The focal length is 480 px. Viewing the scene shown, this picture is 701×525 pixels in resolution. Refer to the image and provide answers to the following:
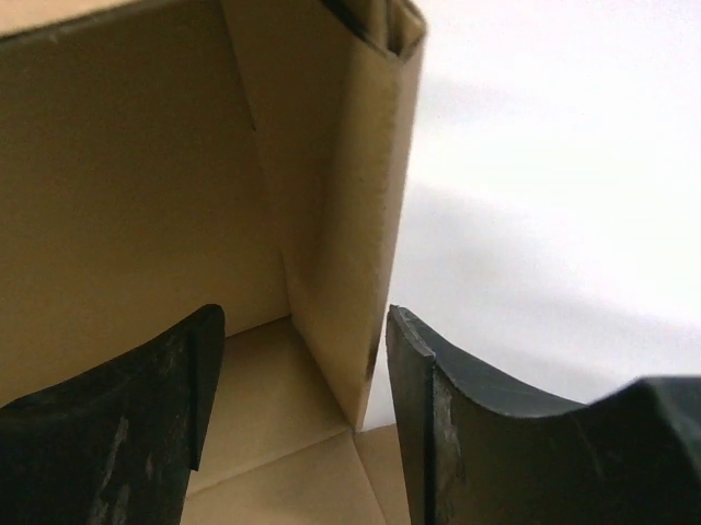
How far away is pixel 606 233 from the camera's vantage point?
0.253 m

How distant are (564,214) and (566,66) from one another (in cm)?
12.8

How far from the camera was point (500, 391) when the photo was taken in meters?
0.081

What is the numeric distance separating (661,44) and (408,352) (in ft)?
1.138

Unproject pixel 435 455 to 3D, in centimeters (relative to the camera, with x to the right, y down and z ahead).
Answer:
(1.5, 3.5, 8.7)

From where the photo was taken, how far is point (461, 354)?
102 mm

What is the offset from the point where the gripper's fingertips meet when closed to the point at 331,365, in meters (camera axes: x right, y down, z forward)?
(0.007, 0.024, 0.043)

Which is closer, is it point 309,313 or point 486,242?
point 309,313

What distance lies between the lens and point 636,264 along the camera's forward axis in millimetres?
243

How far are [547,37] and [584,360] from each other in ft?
0.787

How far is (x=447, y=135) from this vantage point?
0.291m

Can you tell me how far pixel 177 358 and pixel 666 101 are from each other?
0.334 m

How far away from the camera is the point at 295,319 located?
0.710 feet

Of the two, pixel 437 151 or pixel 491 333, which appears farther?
pixel 437 151

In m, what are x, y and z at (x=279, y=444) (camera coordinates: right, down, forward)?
(-0.029, 0.075, 0.194)

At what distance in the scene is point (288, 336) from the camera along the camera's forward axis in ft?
0.720

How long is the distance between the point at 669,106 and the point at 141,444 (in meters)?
0.348

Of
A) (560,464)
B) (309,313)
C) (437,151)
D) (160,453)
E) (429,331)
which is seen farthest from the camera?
(437,151)

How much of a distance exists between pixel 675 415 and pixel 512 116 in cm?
29.4

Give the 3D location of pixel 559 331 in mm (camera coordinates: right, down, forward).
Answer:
(95, 32, 224)

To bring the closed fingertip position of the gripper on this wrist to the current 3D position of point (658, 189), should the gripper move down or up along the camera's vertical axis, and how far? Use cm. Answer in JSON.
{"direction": "up", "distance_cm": 5.8}

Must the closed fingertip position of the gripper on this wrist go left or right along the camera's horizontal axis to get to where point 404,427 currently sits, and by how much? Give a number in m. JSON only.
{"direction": "right", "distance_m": 0.028}

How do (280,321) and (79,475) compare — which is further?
(280,321)

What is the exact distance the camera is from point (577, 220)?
25.7cm

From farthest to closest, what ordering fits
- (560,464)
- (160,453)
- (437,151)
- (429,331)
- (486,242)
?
(437,151) → (486,242) → (429,331) → (160,453) → (560,464)

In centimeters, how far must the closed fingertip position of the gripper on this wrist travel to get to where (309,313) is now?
4.0

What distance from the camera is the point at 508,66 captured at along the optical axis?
0.325m
